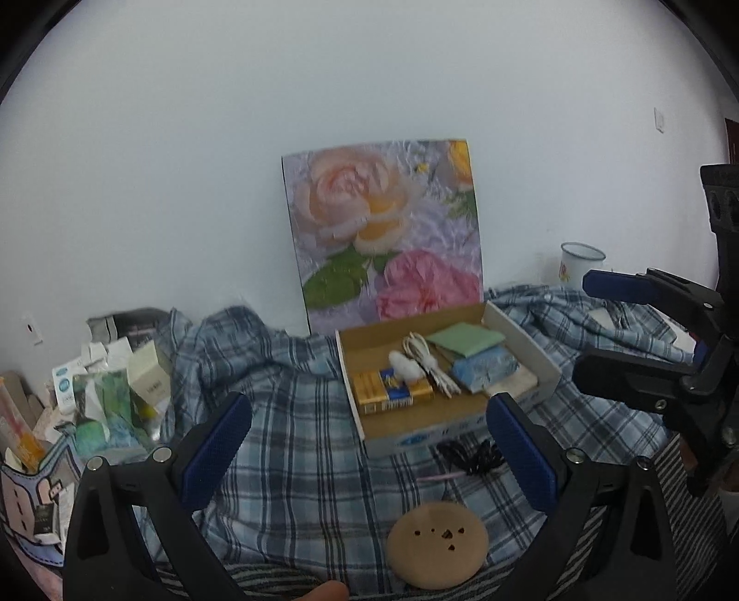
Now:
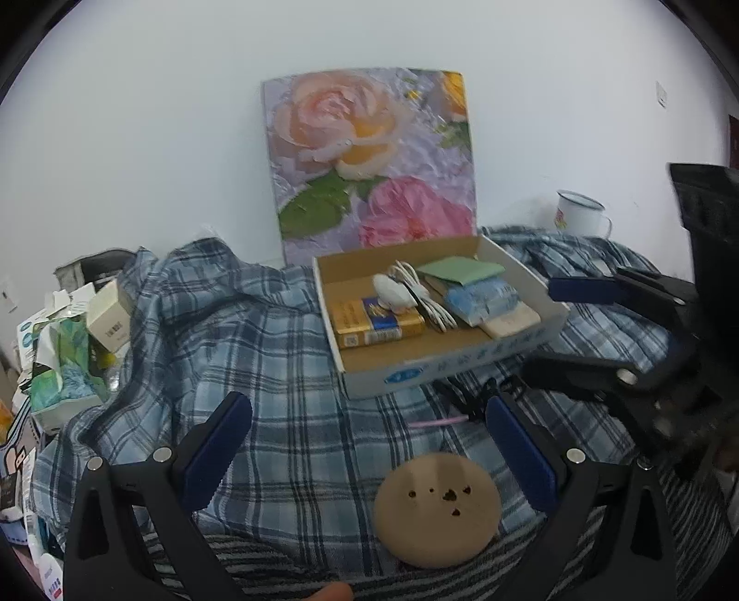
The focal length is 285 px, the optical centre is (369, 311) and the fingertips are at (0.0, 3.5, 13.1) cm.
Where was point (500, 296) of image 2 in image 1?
[500, 365]
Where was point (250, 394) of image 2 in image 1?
[284, 452]
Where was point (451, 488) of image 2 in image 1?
[449, 529]
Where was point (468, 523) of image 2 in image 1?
[461, 555]
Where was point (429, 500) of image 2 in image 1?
[430, 538]
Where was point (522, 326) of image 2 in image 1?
[520, 390]
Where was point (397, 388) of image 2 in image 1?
[409, 448]
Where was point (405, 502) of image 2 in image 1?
[411, 539]
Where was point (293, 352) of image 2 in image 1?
[320, 415]
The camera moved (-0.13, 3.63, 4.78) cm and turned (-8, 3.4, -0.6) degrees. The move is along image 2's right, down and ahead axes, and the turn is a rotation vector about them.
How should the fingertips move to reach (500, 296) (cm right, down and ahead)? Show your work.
Same point in image 1: (500, 365)
Lens distortion: too large to triangulate
Depth ~ 27.0 cm
Right of the camera ~ 13.5 cm
Down from the camera ~ -1.6 cm
From the fingertips = (right, down, depth) - fingertips = (13.5, -1.6, 27.0) - (0.0, 3.5, 13.1) = (13.5, -5.1, 13.9) cm
Is that point where the fingertips would close? no
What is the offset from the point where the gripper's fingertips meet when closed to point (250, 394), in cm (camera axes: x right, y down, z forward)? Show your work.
Same point in image 1: (284, 452)
Lens distortion: noticeable, but triangulation still works here
Without the rotation = (284, 452) rotated by (8, -3.4, 0.6) degrees = (269, 407)
Shift in x = 269 - 250 = 19 px
Pixels from centre = 269 - 369 = -100 px
Depth = (focal length * move right - pixels from centre * move ahead) / shift = (285 * (-0.13) - (-100) * 4.78) / 19 = (-37.05 - (-478)) / 19 = 440.95 / 19 = 23.2 cm
Right of the camera ~ -10.7 cm
Down from the camera ~ 7.4 cm
From the fingertips = (right, down, depth) - fingertips = (-10.7, 7.4, 23.2) - (0.0, 3.5, 13.1) = (-10.7, 3.9, 10.1) cm
Is that point where the fingertips would close? no
